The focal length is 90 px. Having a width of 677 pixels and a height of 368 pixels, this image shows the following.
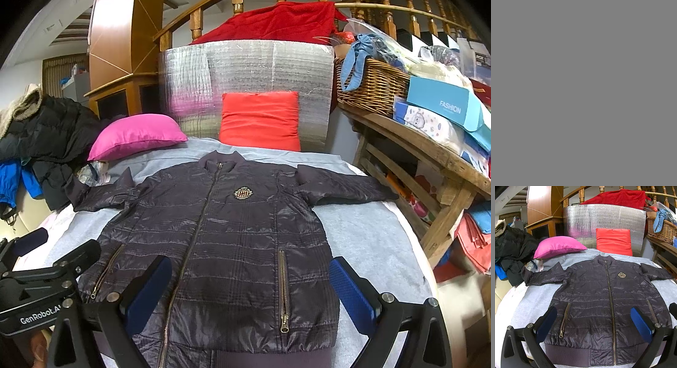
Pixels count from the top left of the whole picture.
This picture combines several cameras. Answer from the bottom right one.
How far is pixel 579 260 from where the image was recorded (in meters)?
0.642

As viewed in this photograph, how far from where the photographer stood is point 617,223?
825 mm

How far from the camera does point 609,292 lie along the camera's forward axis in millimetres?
356

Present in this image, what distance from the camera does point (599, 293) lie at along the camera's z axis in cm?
35.9

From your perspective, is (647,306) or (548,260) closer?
(647,306)

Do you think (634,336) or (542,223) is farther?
(542,223)

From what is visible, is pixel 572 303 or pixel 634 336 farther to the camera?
pixel 572 303

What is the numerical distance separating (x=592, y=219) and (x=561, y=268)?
753 mm

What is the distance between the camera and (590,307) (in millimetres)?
307

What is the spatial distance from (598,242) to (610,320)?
0.824 m

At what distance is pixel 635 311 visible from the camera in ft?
0.275

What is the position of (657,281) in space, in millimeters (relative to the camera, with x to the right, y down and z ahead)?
(467, 20, 417)

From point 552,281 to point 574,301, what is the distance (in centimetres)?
18.6

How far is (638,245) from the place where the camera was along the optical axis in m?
0.904

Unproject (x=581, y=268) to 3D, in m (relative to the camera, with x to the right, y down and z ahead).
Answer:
(-0.027, -0.054, 0.549)

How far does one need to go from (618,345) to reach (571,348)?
143 mm

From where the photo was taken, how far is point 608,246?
828 millimetres
